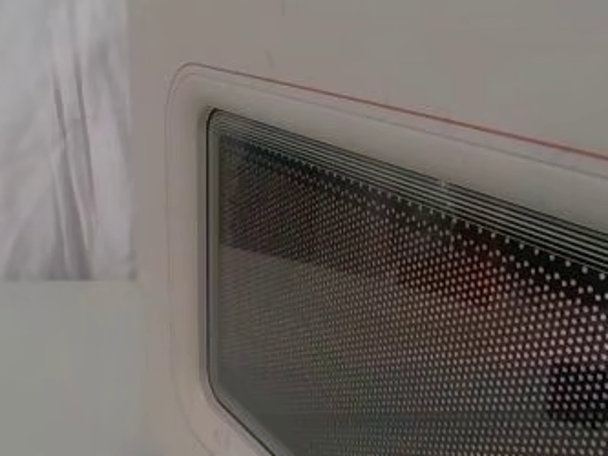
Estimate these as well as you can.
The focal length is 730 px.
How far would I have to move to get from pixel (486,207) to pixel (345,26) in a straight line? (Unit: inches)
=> 2.4 inches
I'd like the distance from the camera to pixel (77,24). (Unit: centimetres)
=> 62.7 centimetres
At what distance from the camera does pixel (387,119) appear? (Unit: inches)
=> 7.2 inches
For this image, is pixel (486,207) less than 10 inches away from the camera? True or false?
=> True
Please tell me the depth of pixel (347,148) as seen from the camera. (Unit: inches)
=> 7.9 inches
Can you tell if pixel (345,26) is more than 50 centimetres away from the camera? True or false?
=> False
